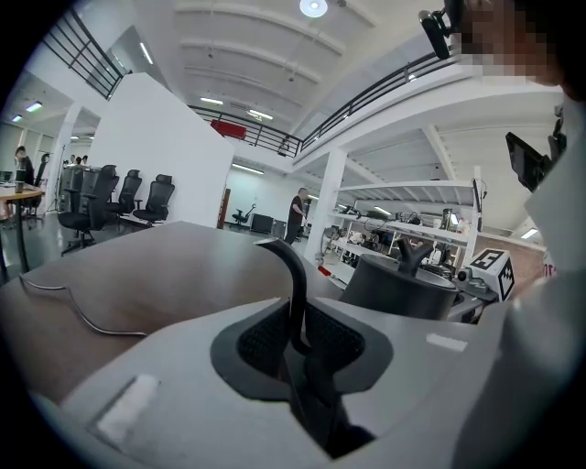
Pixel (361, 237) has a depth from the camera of 4.66 m.
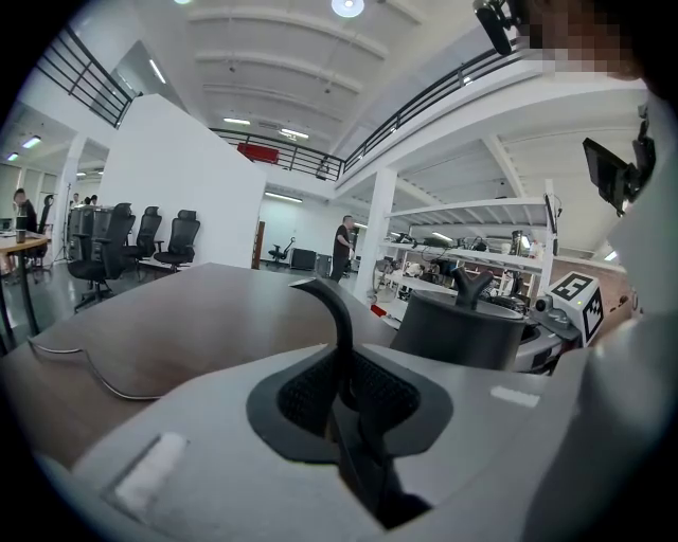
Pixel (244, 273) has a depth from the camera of 0.72 m.
